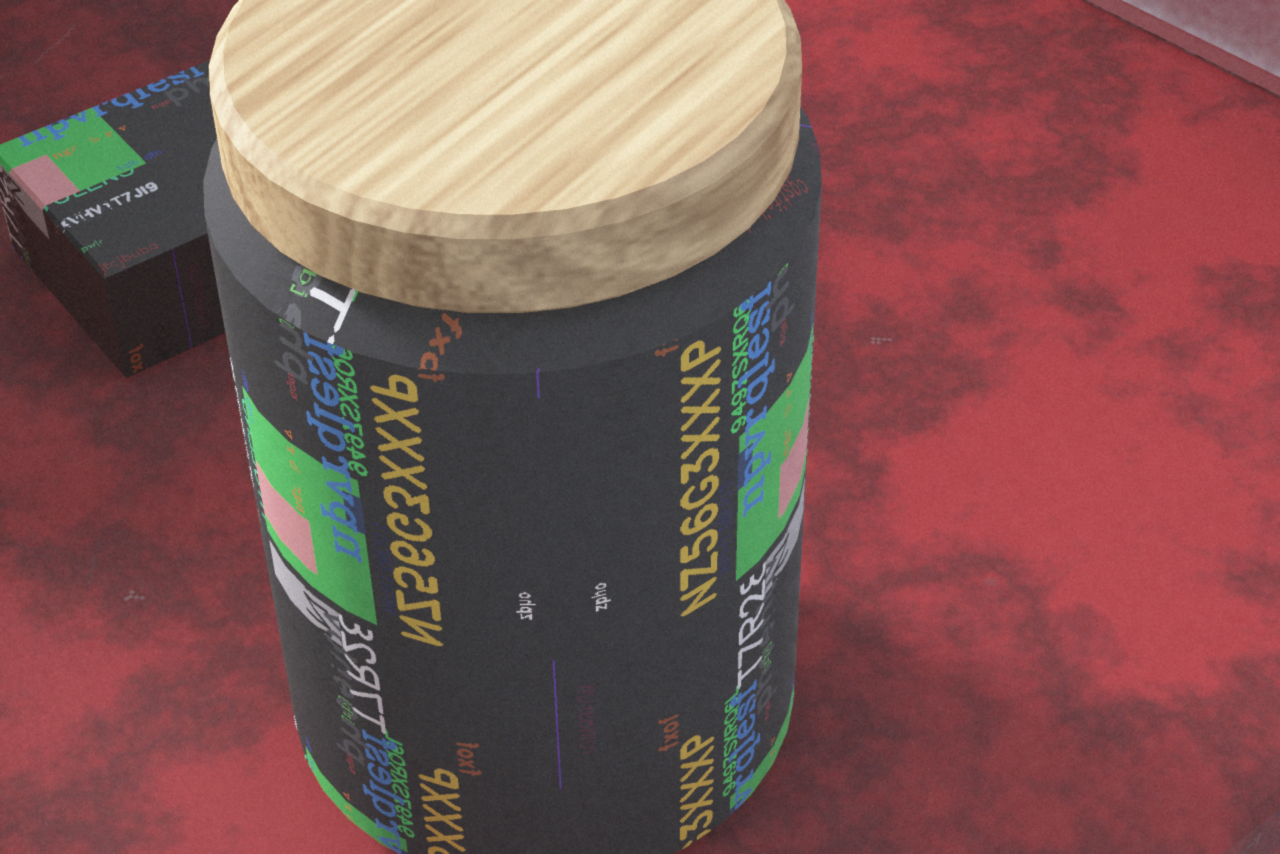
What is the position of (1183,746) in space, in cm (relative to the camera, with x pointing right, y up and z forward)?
(8.7, -5.1, 37.5)

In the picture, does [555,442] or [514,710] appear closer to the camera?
[555,442]

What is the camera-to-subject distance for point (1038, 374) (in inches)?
17.26

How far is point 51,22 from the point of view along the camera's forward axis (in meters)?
0.53

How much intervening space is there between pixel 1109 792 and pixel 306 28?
0.17m

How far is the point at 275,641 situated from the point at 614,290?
0.14 meters

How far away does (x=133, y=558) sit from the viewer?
1.336 feet

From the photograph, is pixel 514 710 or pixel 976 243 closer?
pixel 514 710

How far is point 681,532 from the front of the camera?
0.31 metres

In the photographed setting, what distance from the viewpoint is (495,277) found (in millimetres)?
272

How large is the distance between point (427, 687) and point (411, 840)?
39 mm

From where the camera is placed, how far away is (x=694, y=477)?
0.986ft

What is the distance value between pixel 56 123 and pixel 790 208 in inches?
8.23

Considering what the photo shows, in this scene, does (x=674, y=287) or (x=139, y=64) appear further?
(x=139, y=64)

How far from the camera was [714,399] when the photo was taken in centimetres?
29.4

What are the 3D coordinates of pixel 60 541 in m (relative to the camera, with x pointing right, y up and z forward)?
(-0.101, -0.020, 0.410)

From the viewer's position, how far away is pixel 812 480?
1.375 ft
